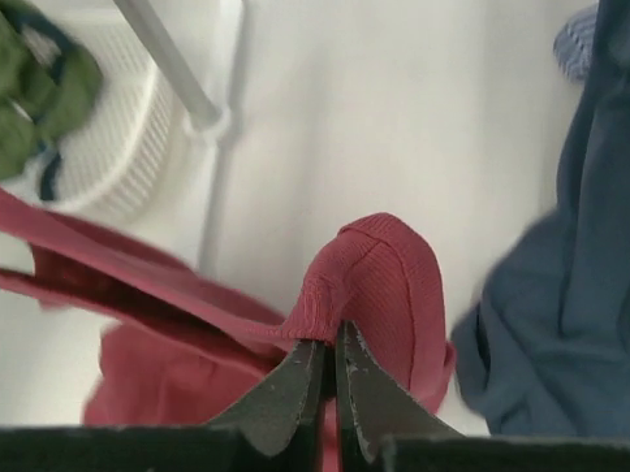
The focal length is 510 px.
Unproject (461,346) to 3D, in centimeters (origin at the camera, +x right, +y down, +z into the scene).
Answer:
(12.0, 9.1, 40.8)

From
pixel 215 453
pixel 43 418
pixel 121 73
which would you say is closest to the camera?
pixel 215 453

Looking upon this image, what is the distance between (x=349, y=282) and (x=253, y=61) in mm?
512

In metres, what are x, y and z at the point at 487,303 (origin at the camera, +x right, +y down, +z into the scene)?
(0.141, 0.055, 0.407)

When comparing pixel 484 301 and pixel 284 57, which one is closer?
pixel 484 301

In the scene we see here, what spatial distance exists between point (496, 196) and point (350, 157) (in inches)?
5.95

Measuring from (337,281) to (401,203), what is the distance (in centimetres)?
35.6

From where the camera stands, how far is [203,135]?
0.549 meters

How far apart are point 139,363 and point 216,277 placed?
10.7 cm

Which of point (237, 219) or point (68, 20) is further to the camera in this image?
point (68, 20)

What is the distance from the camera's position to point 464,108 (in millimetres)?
521

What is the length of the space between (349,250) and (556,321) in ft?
1.004

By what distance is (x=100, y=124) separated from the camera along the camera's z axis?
623mm

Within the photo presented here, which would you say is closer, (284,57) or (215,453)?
(215,453)

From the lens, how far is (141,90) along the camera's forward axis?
0.628 metres

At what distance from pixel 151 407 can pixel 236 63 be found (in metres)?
0.387

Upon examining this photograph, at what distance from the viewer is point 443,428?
75mm

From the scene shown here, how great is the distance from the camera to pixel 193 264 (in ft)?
1.641

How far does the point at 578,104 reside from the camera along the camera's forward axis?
0.450 meters

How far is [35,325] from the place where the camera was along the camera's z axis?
0.538m

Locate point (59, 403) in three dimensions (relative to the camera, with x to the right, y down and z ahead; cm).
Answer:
(-24.7, 16.2, 49.6)

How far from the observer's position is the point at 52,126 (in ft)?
1.996

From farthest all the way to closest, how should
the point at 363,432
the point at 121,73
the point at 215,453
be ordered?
1. the point at 121,73
2. the point at 363,432
3. the point at 215,453
